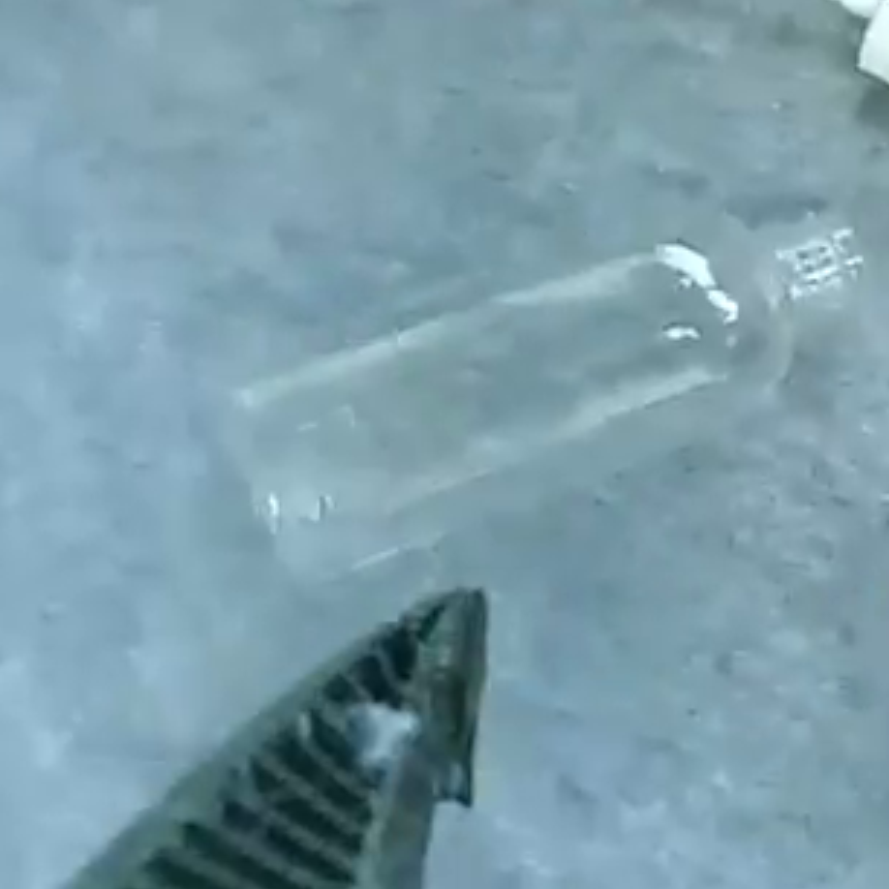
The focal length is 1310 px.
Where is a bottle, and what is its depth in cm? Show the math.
Pixel: (501, 390)
Opposite edges: (251, 496), (854, 276)
Apparent span = sqrt((854 - 251)^2 + (496 - 276)^2) = 642 px
Actual span: about 12.4 cm
Distance = focal length * actual span / apparent span = 1310 * 12.4 / 642 = 25.3 cm
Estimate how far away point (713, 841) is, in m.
0.219
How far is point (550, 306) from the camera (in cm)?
25.7
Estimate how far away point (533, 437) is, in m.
0.249
